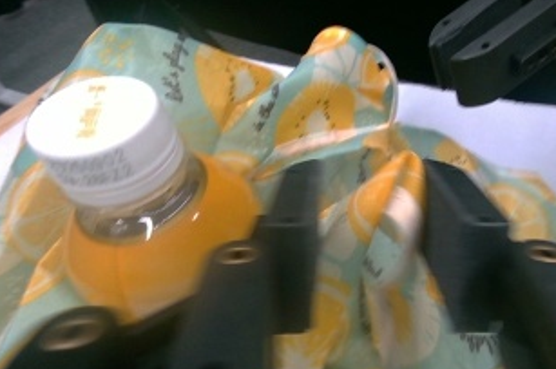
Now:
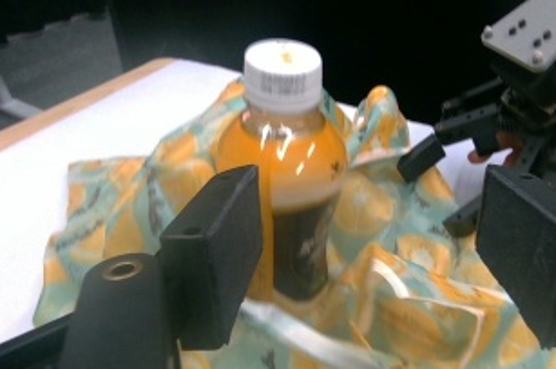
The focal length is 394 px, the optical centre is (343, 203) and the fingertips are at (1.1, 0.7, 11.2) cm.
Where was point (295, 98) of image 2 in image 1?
[126, 182]
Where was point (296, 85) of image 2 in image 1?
[112, 169]
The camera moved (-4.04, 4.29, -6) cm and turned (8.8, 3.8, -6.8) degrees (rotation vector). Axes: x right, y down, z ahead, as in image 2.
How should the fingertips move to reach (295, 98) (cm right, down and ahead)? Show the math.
Same point in image 1: (126, 182)
Lens distortion: small
Without the rotation = (126, 182) rotated by (-8.8, -3.8, 6.8) degrees = (92, 215)
Shift in x = 92 − 295 = -203 px
Pixels from centre = 92 − 343 = -251 px
Depth = (focal length × move right − pixels from centre × move ahead) / shift = (394 × (-4.04) − (-251) × (-6)) / (-203) = (-1591.76 − 1506) / (-203) = -3097.76 / (-203) = 15.3 cm
Right of the camera = (x − centre x) × depth / focal length = (295 − 343) × 15.3 / 394 = -1.9 cm
Down from the camera = (y − centre y) × depth / focal length = (98 − 203) × 15.3 / 394 = -4.1 cm
Offset = (right, down, depth) − fingertips = (-1.9, -4.1, 15.3) − (1.1, 0.7, 11.2) = (-3.0, -4.8, 4.1) cm
Between the fingers? no
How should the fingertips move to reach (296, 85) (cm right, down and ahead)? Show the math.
Same point in image 1: (112, 169)
Lens distortion: small
Without the rotation = (112, 169) rotated by (-8.8, -3.8, 6.8) degrees = (80, 200)
Shift in x = 80 − 296 = -216 px
Pixels from centre = 80 − 343 = -263 px
Depth = (focal length × move right − pixels from centre × move ahead) / shift = (394 × (-4.04) − (-263) × (-6)) / (-216) = (-1591.76 − 1578) / (-216) = -3169.76 / (-216) = 14.7 cm
Right of the camera = (x − centre x) × depth / focal length = (296 − 343) × 14.7 / 394 = -1.8 cm
Down from the camera = (y − centre y) × depth / focal length = (85 − 203) × 14.7 / 394 = -4.4 cm
Offset = (right, down, depth) − fingertips = (-1.8, -4.4, 14.7) − (1.1, 0.7, 11.2) = (-2.9, -5.1, 3.5) cm
Between the fingers? no
